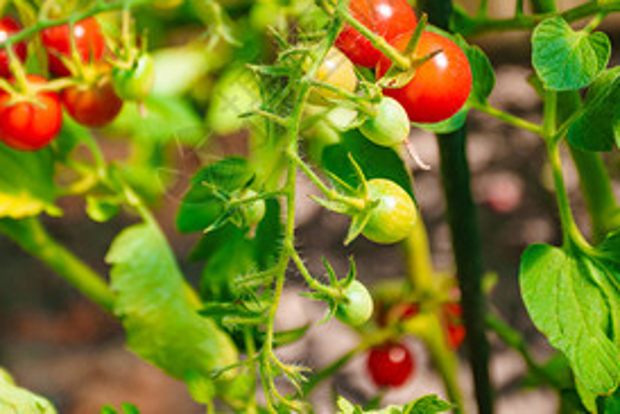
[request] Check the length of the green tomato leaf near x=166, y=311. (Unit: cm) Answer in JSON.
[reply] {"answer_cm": 6.5}
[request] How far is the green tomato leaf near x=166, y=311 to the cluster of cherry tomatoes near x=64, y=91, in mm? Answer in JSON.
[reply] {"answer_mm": 85}
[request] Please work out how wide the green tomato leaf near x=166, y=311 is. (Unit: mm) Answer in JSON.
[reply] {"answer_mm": 27}
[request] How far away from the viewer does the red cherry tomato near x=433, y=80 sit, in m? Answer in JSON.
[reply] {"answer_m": 0.346}
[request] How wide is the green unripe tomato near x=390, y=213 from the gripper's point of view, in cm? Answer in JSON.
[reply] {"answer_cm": 1.6}
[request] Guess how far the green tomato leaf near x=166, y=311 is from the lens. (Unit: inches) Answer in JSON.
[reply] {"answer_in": 17.5}
